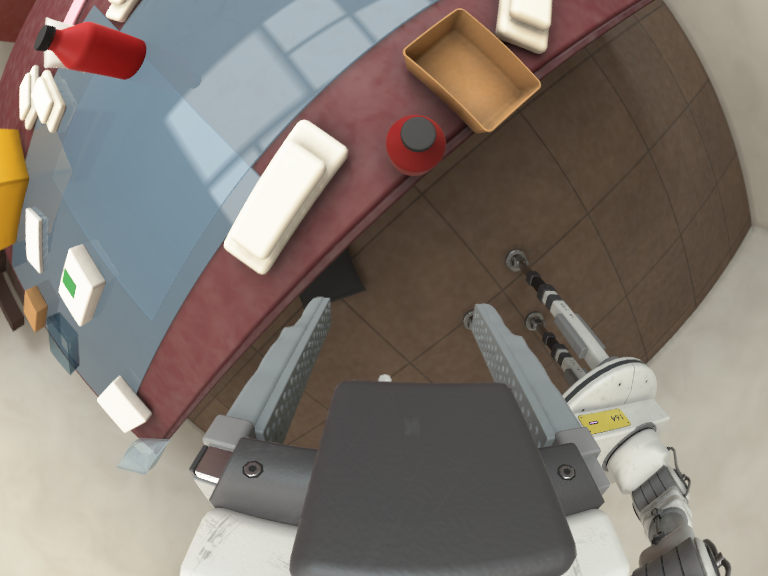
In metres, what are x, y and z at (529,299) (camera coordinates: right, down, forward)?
(0.670, 0.053, 1.268)

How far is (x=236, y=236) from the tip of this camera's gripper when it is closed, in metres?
0.334

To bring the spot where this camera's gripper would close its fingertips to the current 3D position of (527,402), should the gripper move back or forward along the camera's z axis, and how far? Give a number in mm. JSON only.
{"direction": "back", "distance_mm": 80}

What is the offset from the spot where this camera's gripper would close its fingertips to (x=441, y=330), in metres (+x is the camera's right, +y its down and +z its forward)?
(0.251, 0.179, 1.169)

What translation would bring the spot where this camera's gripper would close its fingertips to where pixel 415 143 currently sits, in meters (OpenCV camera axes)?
(0.019, -0.150, 0.089)

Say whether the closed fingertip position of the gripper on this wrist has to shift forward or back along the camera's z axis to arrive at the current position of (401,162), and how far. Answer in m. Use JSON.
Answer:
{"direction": "forward", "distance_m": 0.144}

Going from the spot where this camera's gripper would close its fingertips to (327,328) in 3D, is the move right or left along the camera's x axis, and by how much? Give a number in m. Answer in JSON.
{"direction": "left", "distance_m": 0.041}

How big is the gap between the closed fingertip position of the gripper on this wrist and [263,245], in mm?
309

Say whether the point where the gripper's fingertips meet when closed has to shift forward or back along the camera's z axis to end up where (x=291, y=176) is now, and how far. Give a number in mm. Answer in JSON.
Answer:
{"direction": "forward", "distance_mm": 200}

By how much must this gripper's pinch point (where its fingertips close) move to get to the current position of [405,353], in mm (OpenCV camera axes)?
(91, 294, 1219)

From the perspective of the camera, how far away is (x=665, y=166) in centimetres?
97.7

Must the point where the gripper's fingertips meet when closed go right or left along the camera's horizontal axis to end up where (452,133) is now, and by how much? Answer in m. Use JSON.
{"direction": "right", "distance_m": 0.090}

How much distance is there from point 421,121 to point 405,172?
11.1 centimetres

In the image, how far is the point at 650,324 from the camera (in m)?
1.296

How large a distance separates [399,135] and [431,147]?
3.6cm

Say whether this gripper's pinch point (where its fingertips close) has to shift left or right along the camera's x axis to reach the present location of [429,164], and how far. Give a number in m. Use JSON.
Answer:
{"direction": "right", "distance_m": 0.040}

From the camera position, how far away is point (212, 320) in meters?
0.519

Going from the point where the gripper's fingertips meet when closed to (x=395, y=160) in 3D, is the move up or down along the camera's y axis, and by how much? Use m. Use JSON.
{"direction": "up", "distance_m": 0.158}

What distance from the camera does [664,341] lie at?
4.386 feet
